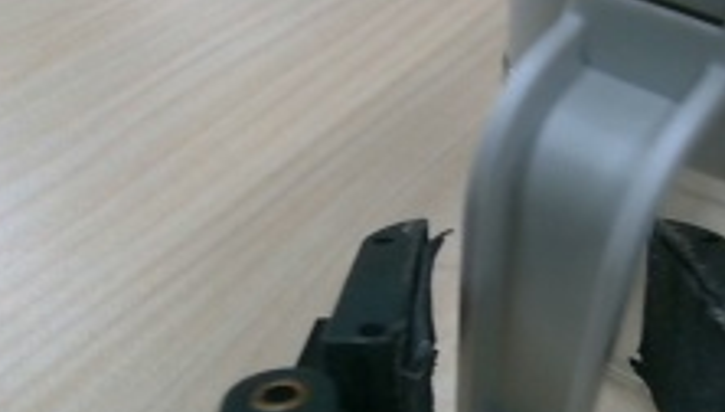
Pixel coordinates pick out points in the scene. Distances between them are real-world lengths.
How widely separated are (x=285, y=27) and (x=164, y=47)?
42 millimetres

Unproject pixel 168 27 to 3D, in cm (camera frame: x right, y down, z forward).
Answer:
(-6.8, -6.4, 27.1)

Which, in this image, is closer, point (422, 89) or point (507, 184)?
point (507, 184)

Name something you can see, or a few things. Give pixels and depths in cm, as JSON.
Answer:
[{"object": "pale wood table", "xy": [86, 80], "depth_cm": 25.3}]

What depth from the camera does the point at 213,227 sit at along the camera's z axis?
199 millimetres

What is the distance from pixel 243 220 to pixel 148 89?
0.07 m

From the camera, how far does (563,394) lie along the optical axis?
96mm

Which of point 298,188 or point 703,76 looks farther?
point 298,188

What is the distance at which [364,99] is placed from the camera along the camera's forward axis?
0.23 metres

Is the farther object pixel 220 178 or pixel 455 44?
pixel 455 44

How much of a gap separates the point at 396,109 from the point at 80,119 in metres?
0.10

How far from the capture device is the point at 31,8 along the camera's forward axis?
29.0cm

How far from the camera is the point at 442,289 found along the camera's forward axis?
175mm

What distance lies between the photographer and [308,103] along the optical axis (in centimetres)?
23.1

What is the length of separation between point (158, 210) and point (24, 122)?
65 millimetres

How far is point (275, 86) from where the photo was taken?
0.24 meters

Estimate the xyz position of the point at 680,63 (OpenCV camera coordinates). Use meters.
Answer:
(0.037, -0.016, 0.077)

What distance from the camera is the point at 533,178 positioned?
0.266 ft
